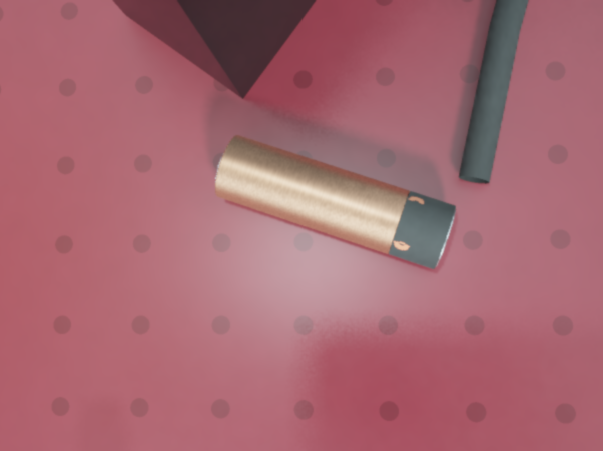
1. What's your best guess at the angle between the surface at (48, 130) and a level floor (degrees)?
0
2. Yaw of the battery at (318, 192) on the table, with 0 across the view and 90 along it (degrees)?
19
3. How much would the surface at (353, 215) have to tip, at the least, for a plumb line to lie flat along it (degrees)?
71
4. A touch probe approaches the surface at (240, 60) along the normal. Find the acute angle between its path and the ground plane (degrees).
0
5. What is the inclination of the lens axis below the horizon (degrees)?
82
